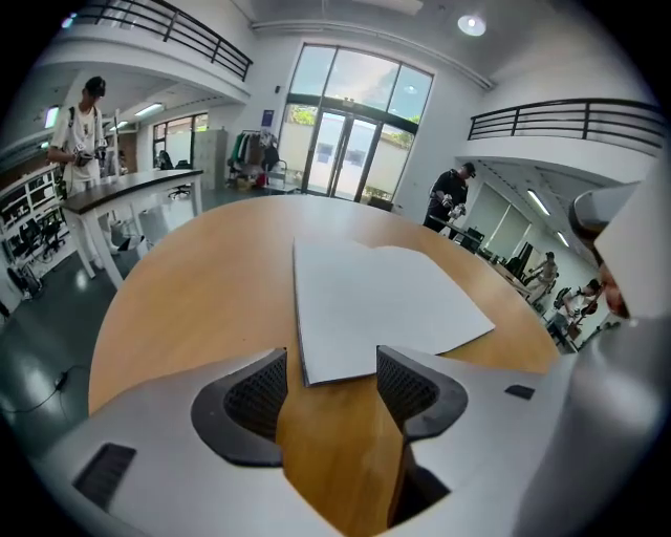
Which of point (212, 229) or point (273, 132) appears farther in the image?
point (273, 132)

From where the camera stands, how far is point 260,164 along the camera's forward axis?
10.071 feet

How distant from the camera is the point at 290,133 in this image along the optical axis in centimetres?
303.4

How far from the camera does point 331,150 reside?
3.252 m

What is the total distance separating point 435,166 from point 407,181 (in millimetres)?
807

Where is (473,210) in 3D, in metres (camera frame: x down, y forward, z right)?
(-1.720, 3.325, 3.813)

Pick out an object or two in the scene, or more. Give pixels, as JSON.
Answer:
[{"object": "notebook", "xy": [376, 305]}]

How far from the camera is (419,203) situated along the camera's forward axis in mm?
3517

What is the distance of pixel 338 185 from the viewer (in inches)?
146.79

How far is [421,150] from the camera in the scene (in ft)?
9.209

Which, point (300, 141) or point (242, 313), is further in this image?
point (300, 141)

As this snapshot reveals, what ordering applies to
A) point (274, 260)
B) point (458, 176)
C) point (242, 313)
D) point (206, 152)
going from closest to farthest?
point (242, 313) → point (274, 260) → point (458, 176) → point (206, 152)

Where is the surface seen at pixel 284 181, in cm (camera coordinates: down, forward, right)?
(-197.7, 307.1, -105.9)

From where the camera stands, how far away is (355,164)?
3393mm

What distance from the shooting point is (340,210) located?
449 mm

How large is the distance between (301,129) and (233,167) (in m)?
1.868

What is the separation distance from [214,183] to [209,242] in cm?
464.4

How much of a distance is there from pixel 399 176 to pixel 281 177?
9.258 ft
